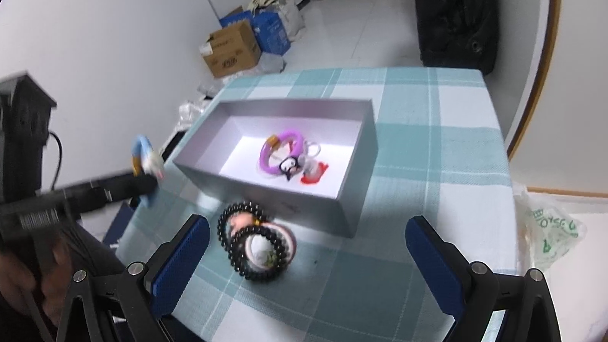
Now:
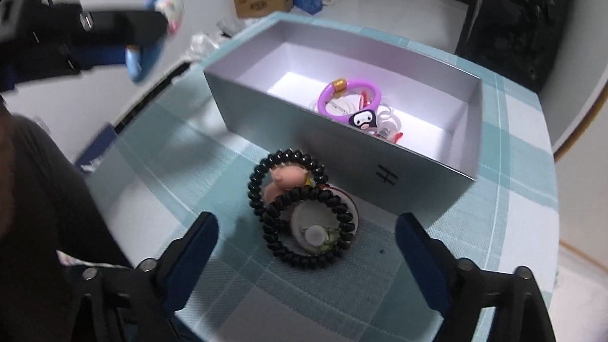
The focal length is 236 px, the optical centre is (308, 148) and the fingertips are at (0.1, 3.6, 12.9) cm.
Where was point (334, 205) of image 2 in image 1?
[268, 235]
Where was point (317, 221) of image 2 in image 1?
[262, 247]
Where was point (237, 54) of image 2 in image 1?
[194, 141]
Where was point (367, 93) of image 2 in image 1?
[293, 141]
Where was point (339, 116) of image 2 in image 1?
[274, 166]
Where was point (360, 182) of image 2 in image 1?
[286, 215]
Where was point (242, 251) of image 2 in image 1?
[223, 277]
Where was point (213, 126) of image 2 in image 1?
[193, 194]
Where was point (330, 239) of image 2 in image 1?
[272, 259]
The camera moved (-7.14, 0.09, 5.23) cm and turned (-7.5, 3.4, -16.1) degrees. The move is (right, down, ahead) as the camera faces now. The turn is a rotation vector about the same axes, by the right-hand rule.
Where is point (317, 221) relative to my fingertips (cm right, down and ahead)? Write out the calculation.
Same point in image 1: (262, 247)
Lens distortion: too large to triangulate
Estimated depth ≈ 13.1 cm
Right of the camera = (x - centre x) × depth / focal length = (317 - 308) × 13.1 / 236 = 0.5 cm
Down from the camera = (y - centre y) × depth / focal length = (221 - 148) × 13.1 / 236 = 4.1 cm
From the fingertips = (right, down, depth) - fingertips = (0.5, 4.1, 13.1) - (0.1, 3.6, 12.9) = (0.4, 0.5, 0.2) cm
If I closed now, would that point be between the fingertips? yes
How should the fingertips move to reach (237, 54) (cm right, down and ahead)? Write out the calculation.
Same point in image 1: (194, 141)
Lens distortion: too large to triangulate
Estimated depth ≈ 17.2 cm
Right of the camera ≈ -5.7 cm
Down from the camera ≈ -7.5 cm
From the fingertips = (right, down, depth) - fingertips = (-5.7, -7.5, 17.2) - (0.1, 3.6, 12.9) = (-5.8, -11.1, 4.3) cm
If I closed now, would that point be between the fingertips? no
